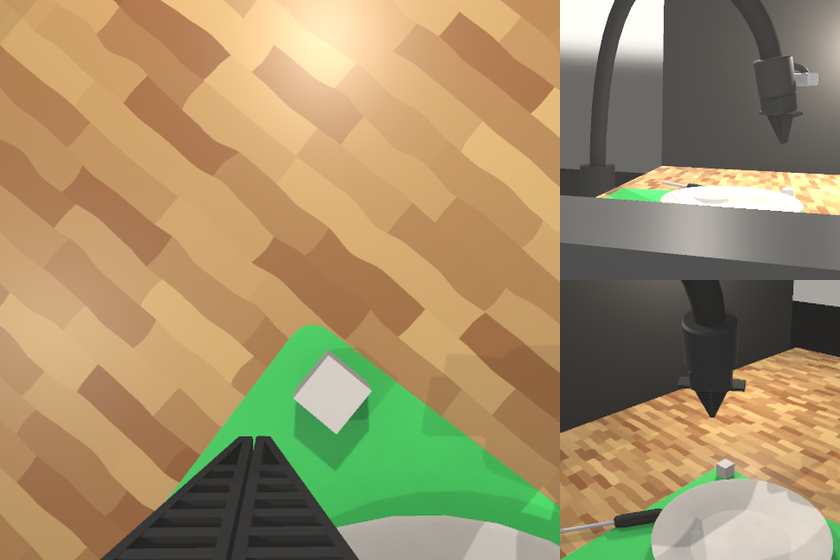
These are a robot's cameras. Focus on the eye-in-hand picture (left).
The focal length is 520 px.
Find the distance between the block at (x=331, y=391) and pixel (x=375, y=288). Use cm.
5
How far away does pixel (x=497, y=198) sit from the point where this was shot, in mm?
215
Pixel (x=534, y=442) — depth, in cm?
21
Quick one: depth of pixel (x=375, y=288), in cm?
22
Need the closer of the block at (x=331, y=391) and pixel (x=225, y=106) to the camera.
block at (x=331, y=391)
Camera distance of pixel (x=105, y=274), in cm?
23
